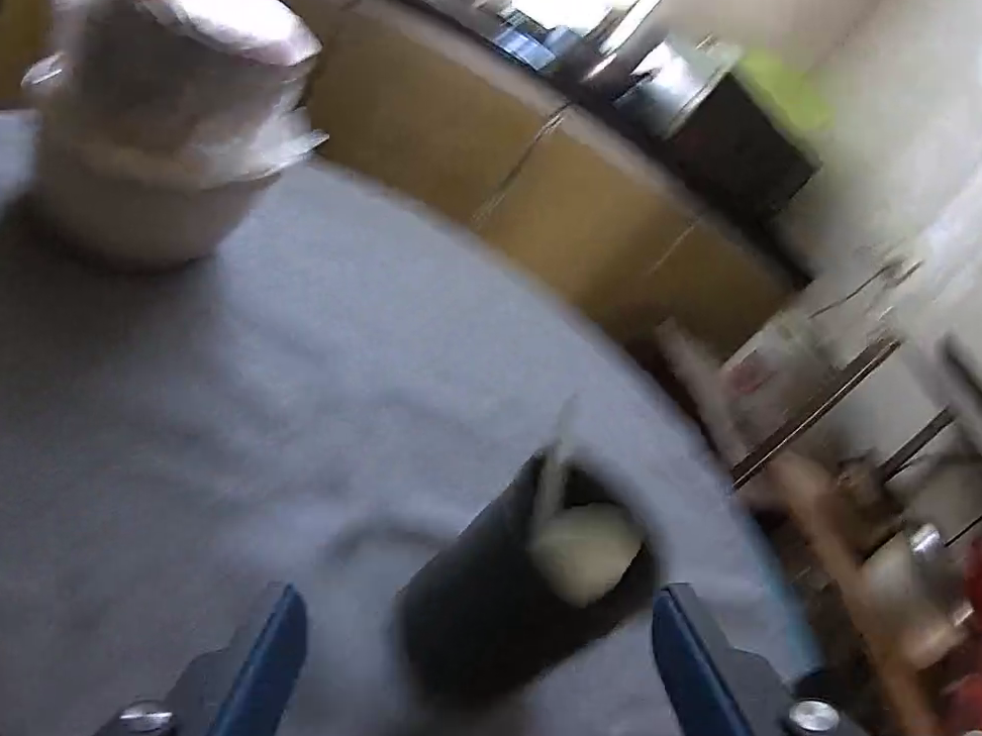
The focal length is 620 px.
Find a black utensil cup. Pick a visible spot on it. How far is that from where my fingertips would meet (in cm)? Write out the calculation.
Where the fingertips would meet: at (473, 595), depth ~ 13.1 cm
Black utensil cup: at (483, 622), depth ~ 23.7 cm
Ahead = object depth - fingertip depth = 23.7 - 13.1 = 10.6 cm
Right of the fingertips ~ 0.4 cm
Down from the fingertips ~ 4.0 cm
Distance = sqrt(ahead**2 + right**2 + down**2) = sqrt(10.6**2 + 0.4**2 + 4.0**2) = 11.3 cm
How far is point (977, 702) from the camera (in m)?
0.58
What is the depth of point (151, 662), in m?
0.20
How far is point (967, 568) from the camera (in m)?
0.87
